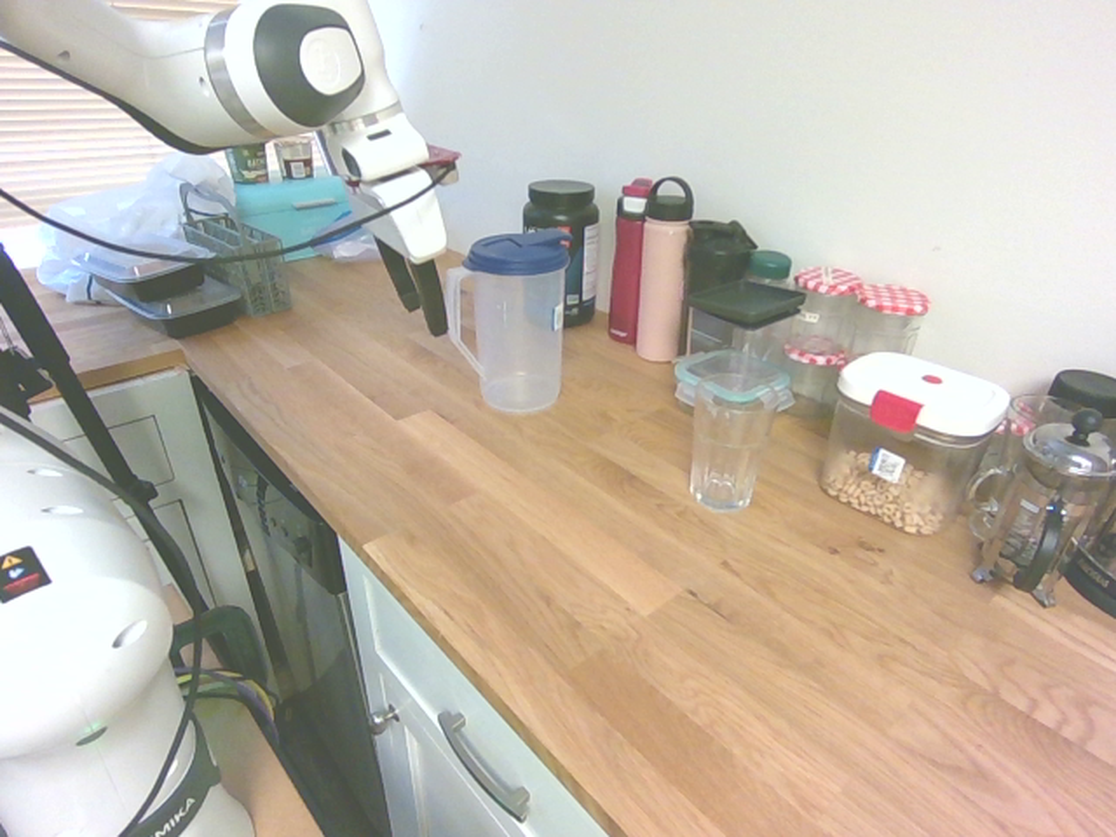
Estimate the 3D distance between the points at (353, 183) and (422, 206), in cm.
9.3
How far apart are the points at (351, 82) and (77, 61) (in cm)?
18.2
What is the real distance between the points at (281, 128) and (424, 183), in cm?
12.3
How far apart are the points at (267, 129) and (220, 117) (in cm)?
3.5
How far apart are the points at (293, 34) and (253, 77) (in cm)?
4.3
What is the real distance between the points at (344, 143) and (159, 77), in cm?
14.3
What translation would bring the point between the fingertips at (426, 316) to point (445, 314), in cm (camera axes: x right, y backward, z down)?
2.9, 4.4, 0.5
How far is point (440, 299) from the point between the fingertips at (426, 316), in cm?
6.4
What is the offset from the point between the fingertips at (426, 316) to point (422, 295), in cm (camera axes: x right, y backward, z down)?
1.0, 7.2, -1.0
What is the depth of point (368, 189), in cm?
61.0
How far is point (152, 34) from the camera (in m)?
0.519
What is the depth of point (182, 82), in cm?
51.8
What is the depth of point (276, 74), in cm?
49.6
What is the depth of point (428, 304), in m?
0.698
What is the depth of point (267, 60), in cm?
49.2
